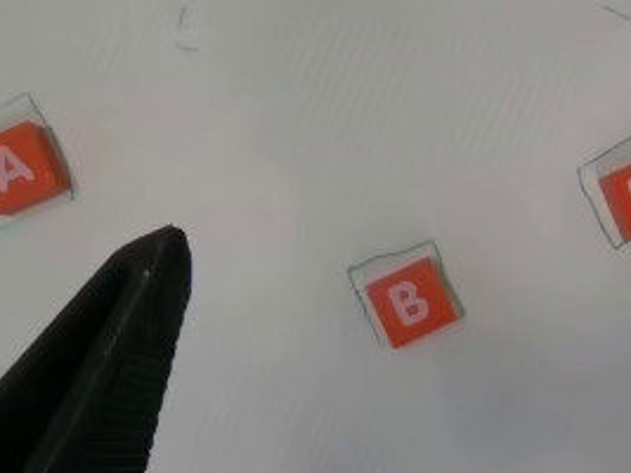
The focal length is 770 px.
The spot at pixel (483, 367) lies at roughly 13in from the camera.
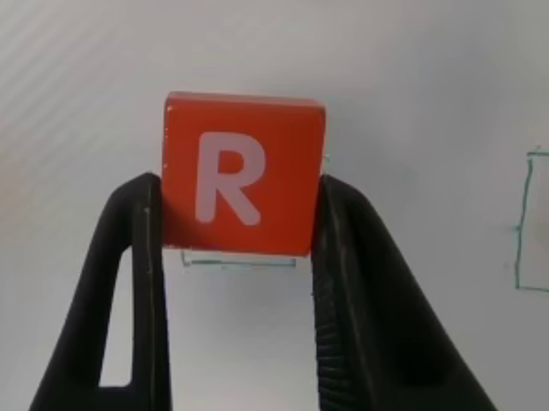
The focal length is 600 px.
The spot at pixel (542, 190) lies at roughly 8in from the camera.
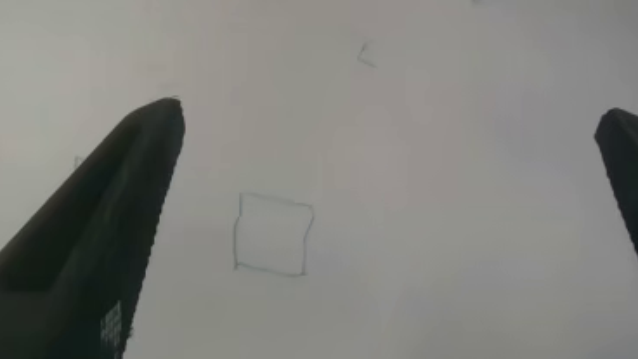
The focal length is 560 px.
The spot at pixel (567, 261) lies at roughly 15in from the camera.
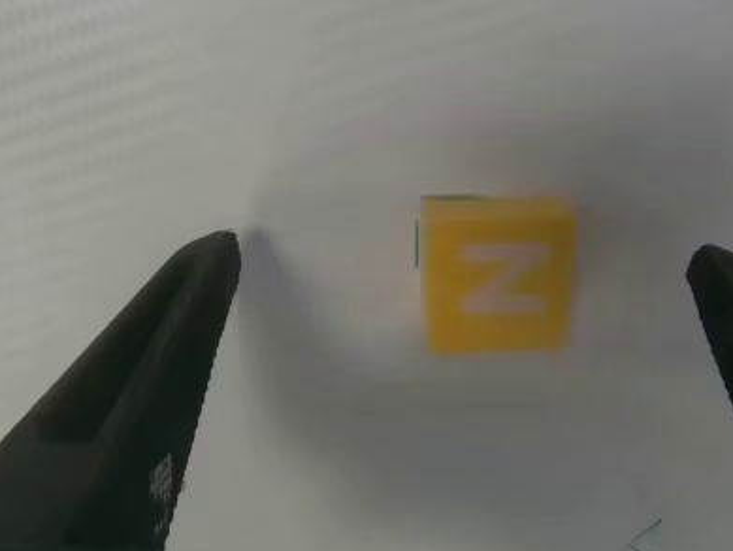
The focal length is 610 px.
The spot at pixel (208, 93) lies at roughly 5in from the camera.
